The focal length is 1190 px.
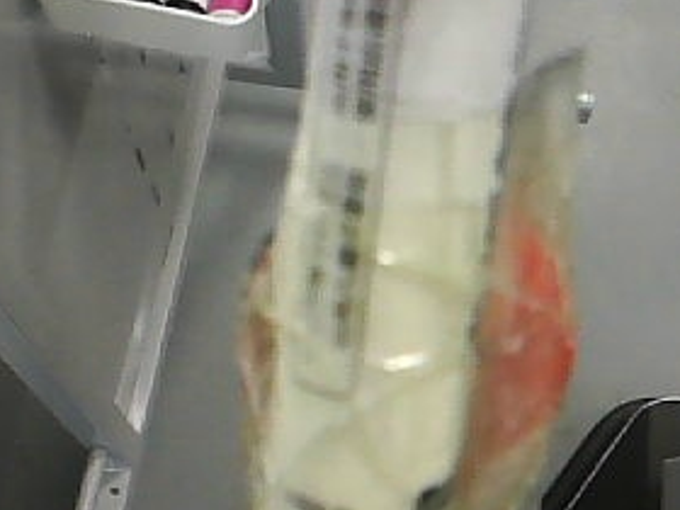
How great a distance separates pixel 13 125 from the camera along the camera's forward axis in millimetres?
439

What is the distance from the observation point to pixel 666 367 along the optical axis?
44.53 inches

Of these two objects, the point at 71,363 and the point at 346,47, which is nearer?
the point at 346,47

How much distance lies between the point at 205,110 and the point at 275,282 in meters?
0.68

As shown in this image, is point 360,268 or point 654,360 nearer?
point 360,268

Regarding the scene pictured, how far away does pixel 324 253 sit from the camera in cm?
8.5

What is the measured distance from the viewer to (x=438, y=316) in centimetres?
8.6

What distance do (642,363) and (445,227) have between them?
1.09 metres

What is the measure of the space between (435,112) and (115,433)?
0.56m

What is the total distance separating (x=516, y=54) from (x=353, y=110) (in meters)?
0.01

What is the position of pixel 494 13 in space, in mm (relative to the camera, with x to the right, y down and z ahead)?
(10, -16, 81)

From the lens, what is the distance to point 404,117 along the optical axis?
0.08 m

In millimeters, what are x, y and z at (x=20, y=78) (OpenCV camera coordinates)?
(-117, -64, 442)

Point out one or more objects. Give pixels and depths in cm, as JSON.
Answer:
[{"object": "white marker", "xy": [375, 163], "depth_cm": 8.2}]

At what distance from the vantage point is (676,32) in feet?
4.19

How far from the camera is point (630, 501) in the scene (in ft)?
3.02

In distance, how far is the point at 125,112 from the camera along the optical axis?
59.0 cm

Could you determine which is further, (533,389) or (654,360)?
(654,360)
